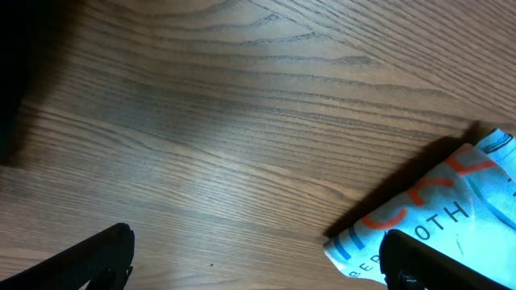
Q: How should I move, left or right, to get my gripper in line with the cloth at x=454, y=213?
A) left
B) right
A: B)
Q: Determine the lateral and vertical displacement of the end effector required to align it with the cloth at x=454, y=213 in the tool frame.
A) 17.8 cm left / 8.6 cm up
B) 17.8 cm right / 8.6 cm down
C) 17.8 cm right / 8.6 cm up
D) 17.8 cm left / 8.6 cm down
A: B)
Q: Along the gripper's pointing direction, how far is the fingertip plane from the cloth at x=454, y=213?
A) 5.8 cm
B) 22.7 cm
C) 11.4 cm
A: C)
